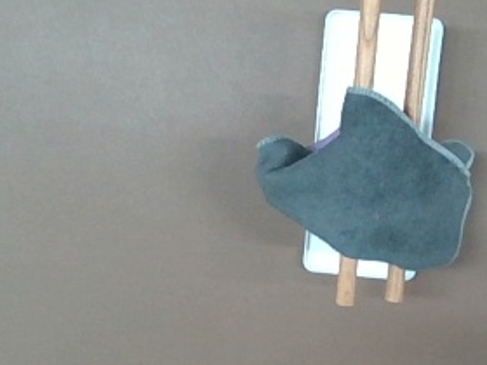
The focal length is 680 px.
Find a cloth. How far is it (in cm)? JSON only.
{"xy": [383, 193], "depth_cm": 49.9}
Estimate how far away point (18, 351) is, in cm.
67.3
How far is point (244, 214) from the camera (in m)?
0.65
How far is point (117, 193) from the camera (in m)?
0.65
